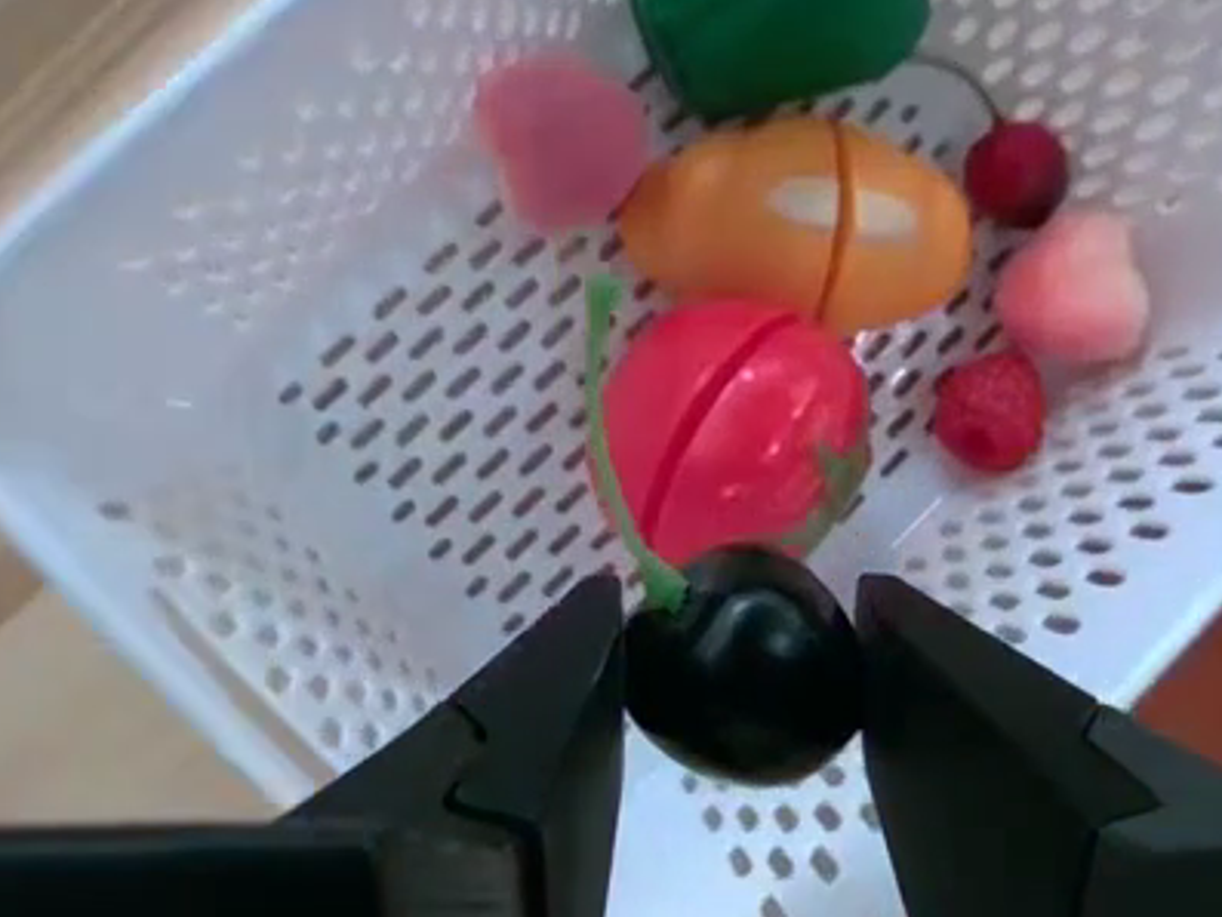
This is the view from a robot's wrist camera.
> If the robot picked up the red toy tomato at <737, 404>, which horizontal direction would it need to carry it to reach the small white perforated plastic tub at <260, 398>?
left
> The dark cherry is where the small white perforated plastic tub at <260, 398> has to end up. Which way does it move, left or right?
right
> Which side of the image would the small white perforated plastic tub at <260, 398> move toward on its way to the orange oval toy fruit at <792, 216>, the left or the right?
right
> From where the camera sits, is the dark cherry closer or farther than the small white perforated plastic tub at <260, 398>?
closer
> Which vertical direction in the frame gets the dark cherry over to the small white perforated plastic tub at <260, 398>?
up
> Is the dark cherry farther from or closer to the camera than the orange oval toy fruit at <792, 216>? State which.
closer
